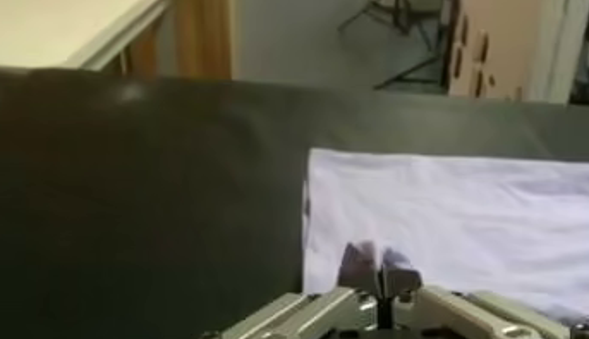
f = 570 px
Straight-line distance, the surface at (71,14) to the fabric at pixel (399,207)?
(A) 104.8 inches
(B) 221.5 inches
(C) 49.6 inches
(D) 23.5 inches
(D)
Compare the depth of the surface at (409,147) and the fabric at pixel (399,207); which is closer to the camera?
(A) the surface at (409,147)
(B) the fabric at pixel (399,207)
(B)
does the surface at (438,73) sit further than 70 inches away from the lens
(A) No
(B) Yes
(B)
